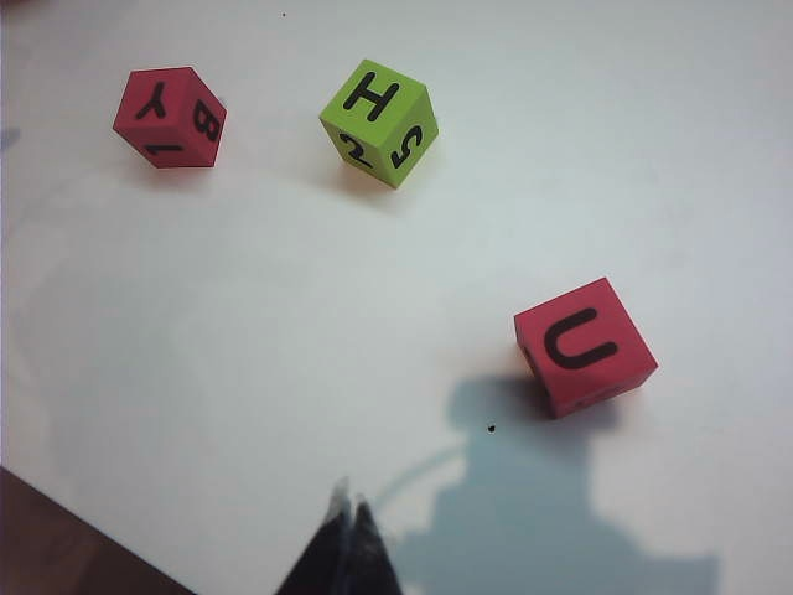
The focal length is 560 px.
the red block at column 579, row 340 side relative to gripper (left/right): right
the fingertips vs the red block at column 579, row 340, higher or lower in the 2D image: lower
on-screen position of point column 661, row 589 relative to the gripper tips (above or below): below
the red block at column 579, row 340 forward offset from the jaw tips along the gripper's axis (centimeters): 16.2
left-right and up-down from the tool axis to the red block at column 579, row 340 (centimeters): right by 9.1, down by 8.0
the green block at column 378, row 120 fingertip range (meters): 0.288
